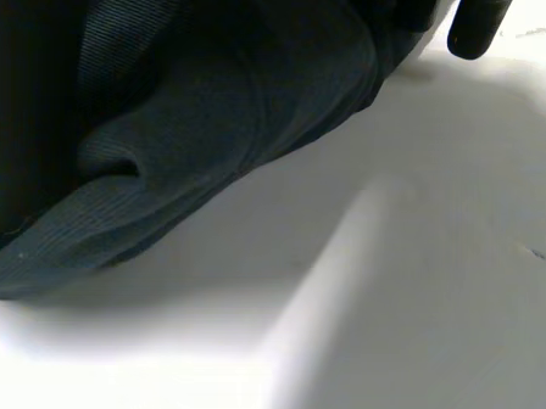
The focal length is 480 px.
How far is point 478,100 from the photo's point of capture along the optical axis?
5.74 inches

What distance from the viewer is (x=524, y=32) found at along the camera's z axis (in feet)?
0.615

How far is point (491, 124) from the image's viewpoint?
0.136 metres

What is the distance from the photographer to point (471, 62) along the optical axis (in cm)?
16.3
